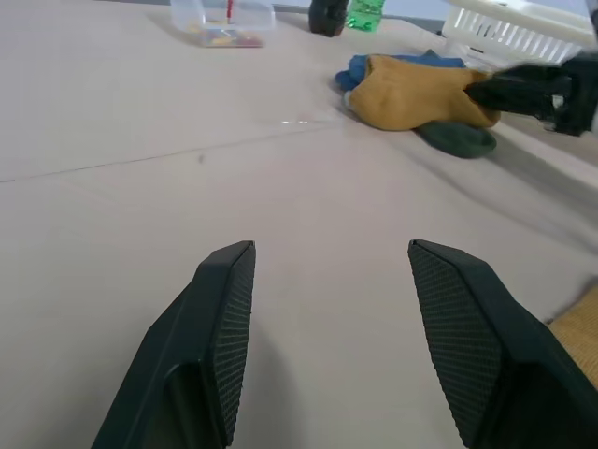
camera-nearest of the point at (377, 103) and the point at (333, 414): The point at (333, 414)
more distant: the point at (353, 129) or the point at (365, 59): The point at (365, 59)
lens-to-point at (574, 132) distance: 27.6 centimeters
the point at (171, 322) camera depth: 6.8 centimeters
